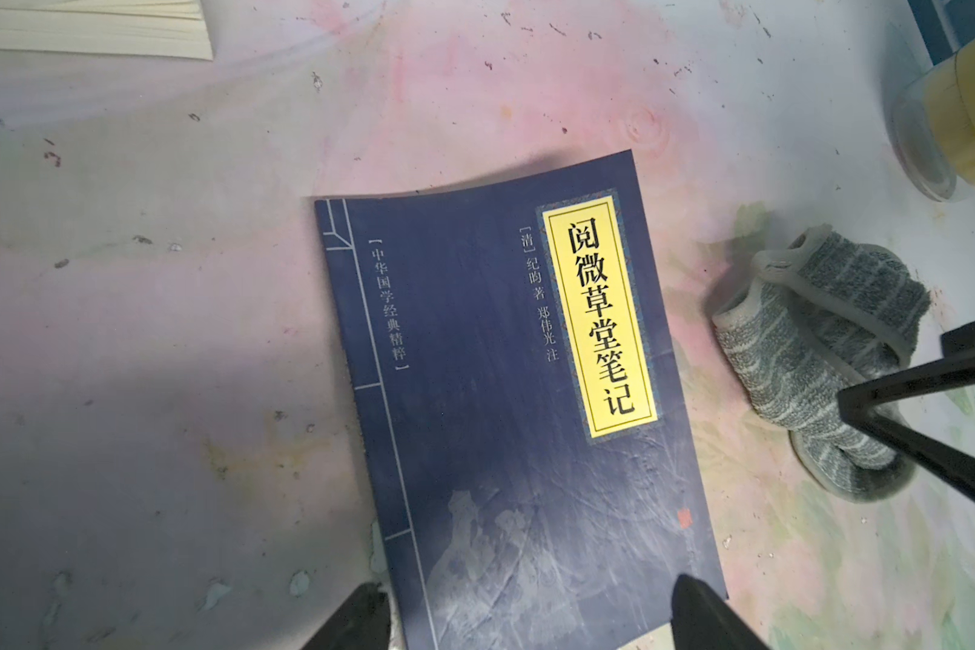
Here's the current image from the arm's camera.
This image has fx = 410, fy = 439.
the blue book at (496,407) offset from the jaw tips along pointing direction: 6.9 cm
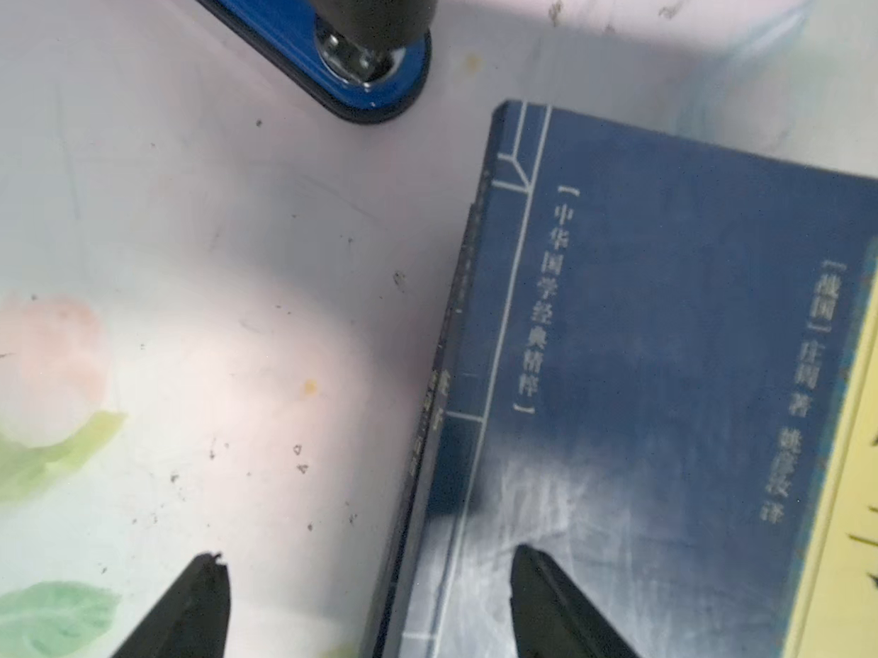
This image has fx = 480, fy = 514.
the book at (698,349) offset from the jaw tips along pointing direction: 2.9 cm
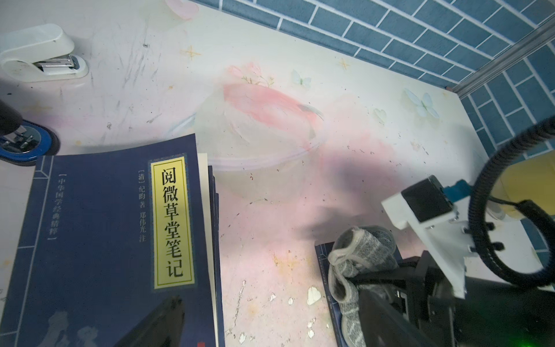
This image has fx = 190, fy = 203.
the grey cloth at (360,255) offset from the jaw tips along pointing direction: 9.0 cm
